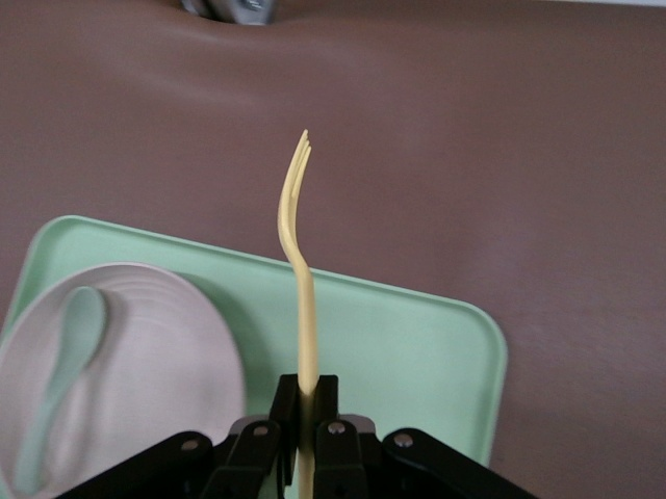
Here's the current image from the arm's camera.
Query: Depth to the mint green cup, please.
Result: Not in the image
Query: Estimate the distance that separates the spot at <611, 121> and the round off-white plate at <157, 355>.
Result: ~37.2cm
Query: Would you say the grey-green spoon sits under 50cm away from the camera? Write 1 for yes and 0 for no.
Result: 1
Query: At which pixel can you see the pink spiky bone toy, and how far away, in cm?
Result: Not found
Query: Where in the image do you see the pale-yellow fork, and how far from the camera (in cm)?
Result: <287, 227>, 16.7cm
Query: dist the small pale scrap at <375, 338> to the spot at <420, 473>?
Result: No small pale scrap in this image
